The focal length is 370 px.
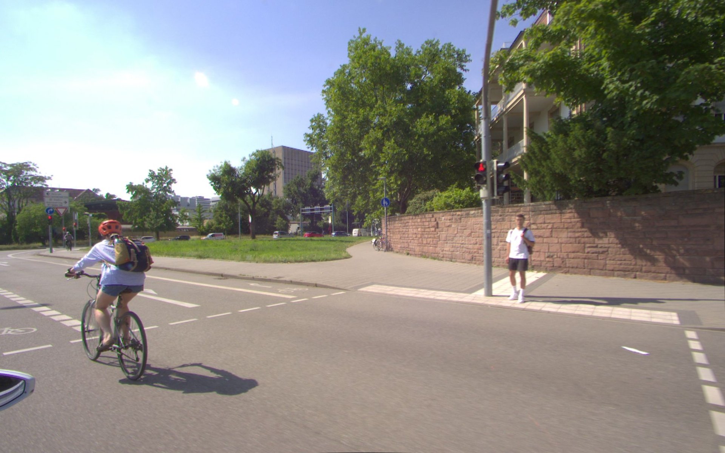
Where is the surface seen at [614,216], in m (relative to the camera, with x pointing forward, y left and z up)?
(10.99, -7.46, 0.48)

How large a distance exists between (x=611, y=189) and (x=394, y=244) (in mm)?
13447

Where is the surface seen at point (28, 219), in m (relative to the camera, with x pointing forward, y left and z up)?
(60.54, 54.71, 2.18)

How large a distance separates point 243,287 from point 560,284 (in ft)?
30.2

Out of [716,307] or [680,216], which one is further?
[680,216]

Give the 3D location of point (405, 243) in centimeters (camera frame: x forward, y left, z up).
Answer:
(2106, -243, -55)

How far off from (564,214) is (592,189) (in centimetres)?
118

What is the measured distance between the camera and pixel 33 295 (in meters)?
9.45

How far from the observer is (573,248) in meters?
11.9

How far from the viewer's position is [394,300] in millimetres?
8886

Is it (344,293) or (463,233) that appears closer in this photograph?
(344,293)

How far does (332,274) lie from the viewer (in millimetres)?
13258

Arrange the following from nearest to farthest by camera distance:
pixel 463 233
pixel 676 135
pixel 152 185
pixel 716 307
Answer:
pixel 716 307 → pixel 676 135 → pixel 463 233 → pixel 152 185

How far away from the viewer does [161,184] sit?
3030 inches

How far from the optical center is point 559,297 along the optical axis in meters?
8.79

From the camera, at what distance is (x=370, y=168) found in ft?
102

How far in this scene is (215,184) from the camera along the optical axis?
45.5m

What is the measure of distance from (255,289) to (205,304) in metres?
2.32

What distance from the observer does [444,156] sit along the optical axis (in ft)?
98.7

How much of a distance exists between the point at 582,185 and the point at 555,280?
294cm

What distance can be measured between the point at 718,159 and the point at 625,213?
788 inches

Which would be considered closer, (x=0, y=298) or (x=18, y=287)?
(x=0, y=298)

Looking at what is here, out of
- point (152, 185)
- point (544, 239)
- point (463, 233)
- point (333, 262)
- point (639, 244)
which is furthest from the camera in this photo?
point (152, 185)
